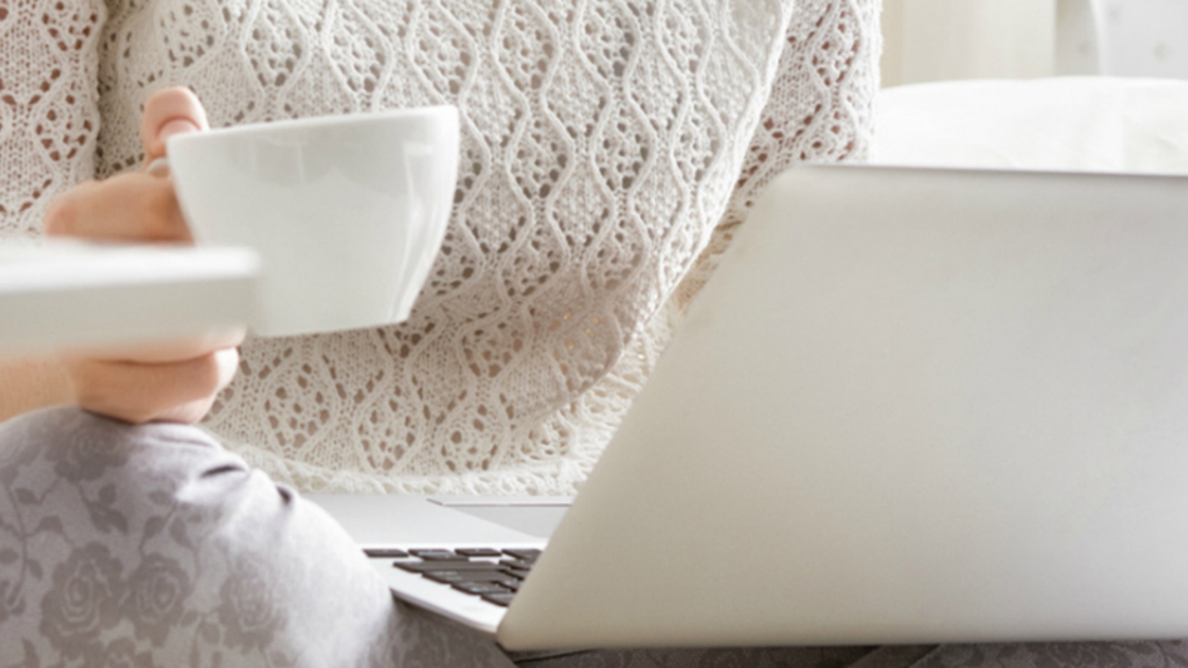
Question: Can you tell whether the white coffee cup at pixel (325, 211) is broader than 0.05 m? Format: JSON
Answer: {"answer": true}

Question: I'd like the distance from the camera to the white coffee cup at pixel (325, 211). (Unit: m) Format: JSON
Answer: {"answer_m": 0.751}

